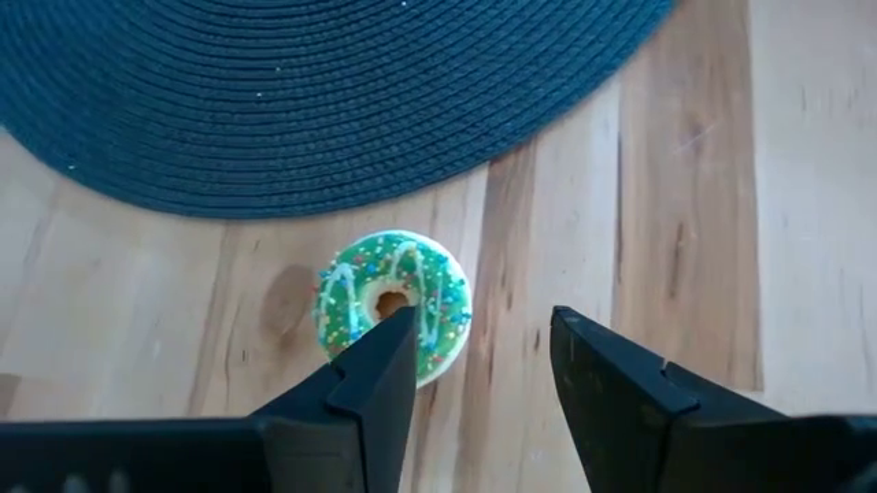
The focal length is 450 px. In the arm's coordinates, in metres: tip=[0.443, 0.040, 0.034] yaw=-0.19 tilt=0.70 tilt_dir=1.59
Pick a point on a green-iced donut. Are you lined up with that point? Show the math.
Green-iced donut: pixel (393, 262)
Going straight down, the gripper lands at: (496, 340)
Offset right in the image ≈ -0.031 m
Offset up in the image ≈ 0.024 m
Image right, in the arm's axes = (cos(yaw), sin(yaw)) = (cos(-0.19), sin(-0.19)) = (0.982, -0.189)
Image up, in the arm's axes = (-sin(yaw), cos(yaw)) = (0.189, 0.982)
Move = offset right × image right + offset up × image up = -0.031 × (0.982, -0.189) + 0.024 × (0.189, 0.982) = (-0.026, 0.029) m
Goal = tip + move = (0.443, 0.040) + (-0.026, 0.029) = (0.417, 0.069) m
Length of the move = √((-0.026)² + 0.029²) = 0.039 m
Lined up (within 0.02 m)? 0.039 ≥ 0.02, so no
